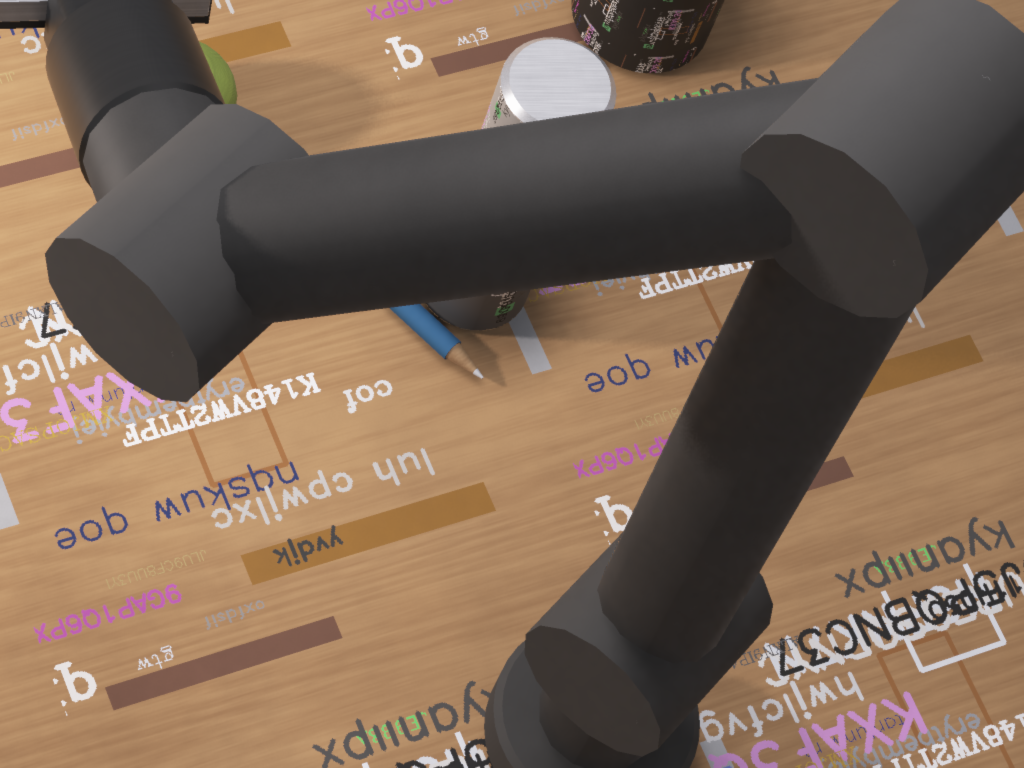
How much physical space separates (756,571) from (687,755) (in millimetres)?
238

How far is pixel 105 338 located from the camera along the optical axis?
1.298 metres

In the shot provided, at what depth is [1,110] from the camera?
70.96 inches

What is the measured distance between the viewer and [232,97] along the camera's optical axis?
1784mm

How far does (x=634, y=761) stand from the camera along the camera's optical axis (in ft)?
5.424

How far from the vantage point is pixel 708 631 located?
58.76 inches

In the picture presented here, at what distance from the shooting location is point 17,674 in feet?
5.403

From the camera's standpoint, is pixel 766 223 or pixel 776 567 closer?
pixel 766 223

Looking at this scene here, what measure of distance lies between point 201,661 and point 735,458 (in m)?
0.441

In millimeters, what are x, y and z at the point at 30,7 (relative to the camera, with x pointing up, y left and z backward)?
(170, 217, -1405)

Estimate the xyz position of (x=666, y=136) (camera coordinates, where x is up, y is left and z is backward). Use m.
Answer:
(0.094, -0.059, -1.184)

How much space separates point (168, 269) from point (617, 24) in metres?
0.671

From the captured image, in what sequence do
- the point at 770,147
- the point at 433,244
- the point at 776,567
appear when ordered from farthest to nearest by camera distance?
the point at 776,567, the point at 433,244, the point at 770,147

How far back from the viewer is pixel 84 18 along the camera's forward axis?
4.472 ft

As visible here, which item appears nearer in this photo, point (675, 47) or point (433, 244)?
point (433, 244)

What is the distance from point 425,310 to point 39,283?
0.717 feet

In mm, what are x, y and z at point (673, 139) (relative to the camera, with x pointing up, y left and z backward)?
(93, -61, -1181)

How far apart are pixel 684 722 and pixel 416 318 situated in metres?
0.284

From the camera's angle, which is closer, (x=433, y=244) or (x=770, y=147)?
(x=770, y=147)

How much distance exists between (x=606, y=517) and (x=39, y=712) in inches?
13.31

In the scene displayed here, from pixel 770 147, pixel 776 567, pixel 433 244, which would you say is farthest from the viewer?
pixel 776 567

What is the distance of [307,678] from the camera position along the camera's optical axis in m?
1.678

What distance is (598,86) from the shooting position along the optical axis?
174.2 cm
